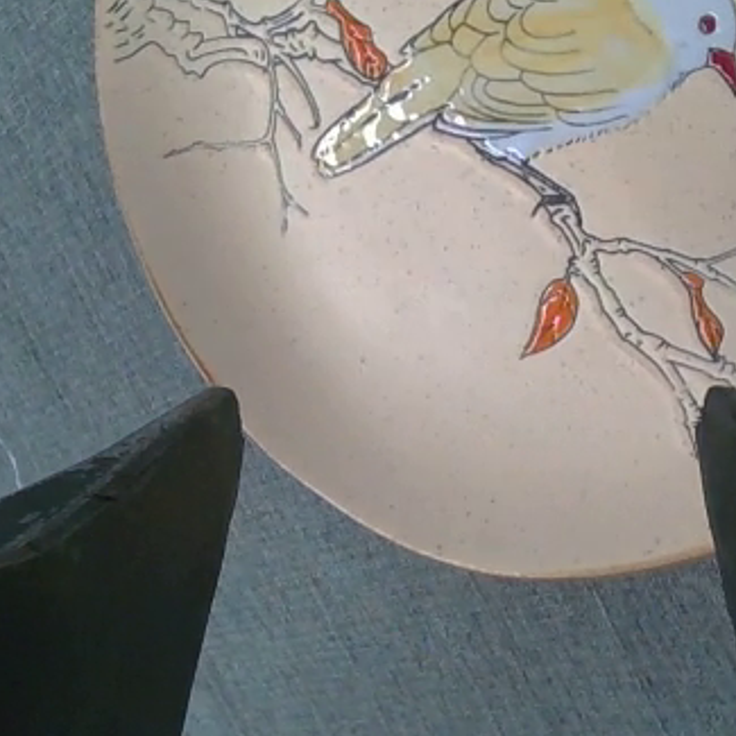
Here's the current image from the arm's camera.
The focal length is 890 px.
Query: Range to the grey cloth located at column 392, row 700 (cm)?
Result: Roughly 27.5 centimeters.
Query: Range to the plate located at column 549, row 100 (cm)?
Result: Roughly 18.4 centimeters.
Query: left or right of the jaws: the grey cloth
Result: Left.
Query: How far to the left or right of where the gripper is pointing is the plate (cm)?
Result: Right: 1.7 centimeters.
